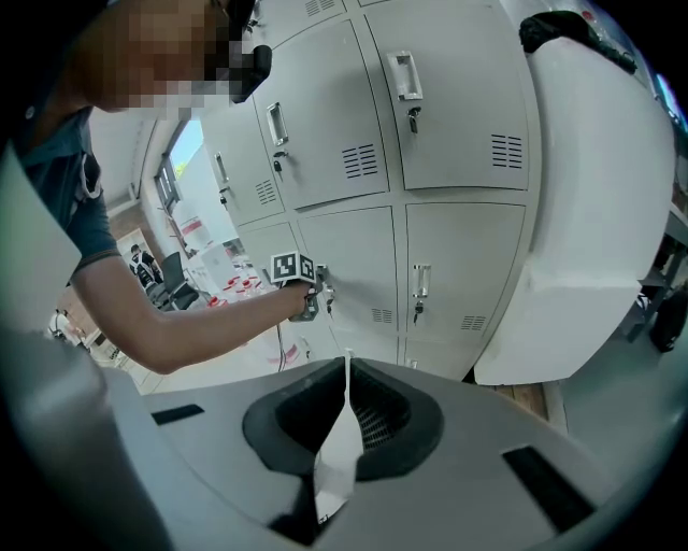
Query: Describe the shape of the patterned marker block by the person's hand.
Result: It is shaped like a cube.
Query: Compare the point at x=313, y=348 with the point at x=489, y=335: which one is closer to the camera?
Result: the point at x=489, y=335
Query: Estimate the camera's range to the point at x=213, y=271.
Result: 128.5cm
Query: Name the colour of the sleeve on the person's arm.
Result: Dark blue-green
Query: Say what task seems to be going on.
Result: Handling or opening a locker
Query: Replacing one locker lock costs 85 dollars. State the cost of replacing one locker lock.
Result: Replacing one locker lock costs 85 dollars.
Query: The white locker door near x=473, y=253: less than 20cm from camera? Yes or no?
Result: no
